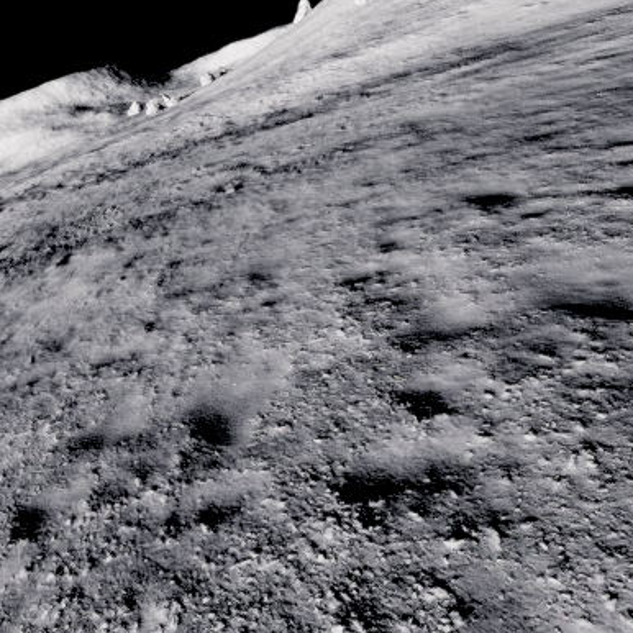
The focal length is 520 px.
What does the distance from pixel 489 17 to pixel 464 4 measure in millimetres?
8094

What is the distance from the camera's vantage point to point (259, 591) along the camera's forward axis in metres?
3.60

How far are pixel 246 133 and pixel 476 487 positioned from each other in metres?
28.8

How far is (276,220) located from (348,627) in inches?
394

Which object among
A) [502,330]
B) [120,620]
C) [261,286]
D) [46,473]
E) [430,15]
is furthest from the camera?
[430,15]

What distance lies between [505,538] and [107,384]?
6205 mm

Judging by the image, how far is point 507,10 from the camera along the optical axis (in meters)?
33.0

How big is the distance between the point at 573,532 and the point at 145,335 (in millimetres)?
7383

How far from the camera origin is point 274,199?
553 inches

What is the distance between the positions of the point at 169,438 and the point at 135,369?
2.29 m

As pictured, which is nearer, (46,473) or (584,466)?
(584,466)

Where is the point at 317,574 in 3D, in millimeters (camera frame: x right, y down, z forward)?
(17, 1737, 3516)

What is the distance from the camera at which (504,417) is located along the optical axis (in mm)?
4104

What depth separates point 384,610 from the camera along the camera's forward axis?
10.1ft

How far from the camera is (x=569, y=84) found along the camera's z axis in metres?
13.4

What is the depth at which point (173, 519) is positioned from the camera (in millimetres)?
4653

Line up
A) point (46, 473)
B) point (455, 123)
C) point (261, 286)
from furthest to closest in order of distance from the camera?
1. point (455, 123)
2. point (261, 286)
3. point (46, 473)

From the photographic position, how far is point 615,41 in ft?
52.9

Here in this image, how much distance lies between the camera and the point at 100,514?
515 cm

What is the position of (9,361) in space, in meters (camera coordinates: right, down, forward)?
(-5.63, 0.85, 10.32)

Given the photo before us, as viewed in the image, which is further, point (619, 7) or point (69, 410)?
point (619, 7)

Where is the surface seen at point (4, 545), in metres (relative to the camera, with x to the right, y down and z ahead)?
(-2.96, 2.20, 5.32)

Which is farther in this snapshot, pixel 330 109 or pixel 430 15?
pixel 430 15
